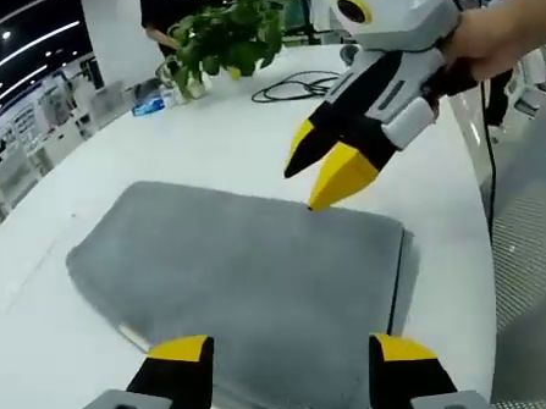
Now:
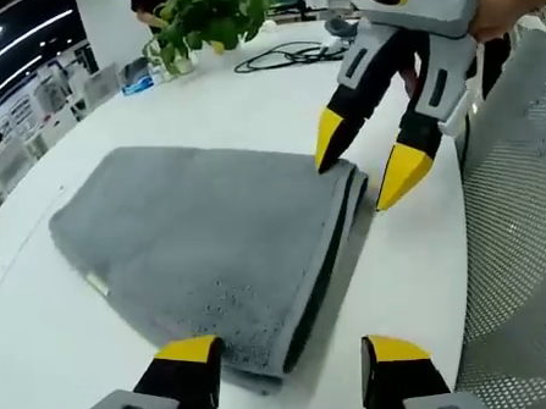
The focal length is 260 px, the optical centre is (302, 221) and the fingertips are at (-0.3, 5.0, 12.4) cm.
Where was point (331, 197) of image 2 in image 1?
[381, 259]
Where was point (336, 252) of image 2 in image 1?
[393, 312]
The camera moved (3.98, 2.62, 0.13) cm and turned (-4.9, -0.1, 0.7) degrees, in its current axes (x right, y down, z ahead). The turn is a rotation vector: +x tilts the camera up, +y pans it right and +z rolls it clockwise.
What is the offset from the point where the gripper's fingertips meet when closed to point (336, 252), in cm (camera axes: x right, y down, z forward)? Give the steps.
In image 1: (393, 312)
Lens distortion: too large to triangulate
Depth by eye ≈ 16.4 cm
Right of the camera = (x - centre x) * depth / focal length = (336 - 302) * 16.4 / 260 = 2.1 cm
Down from the camera = (y - centre y) * depth / focal length = (252 - 221) * 16.4 / 260 = 2.0 cm
Offset = (right, down, depth) - fingertips = (2.1, 2.0, 16.4) - (-0.3, 5.0, 12.4) = (2.4, -3.0, 4.0) cm
If I closed now, would that point be between the fingertips? no
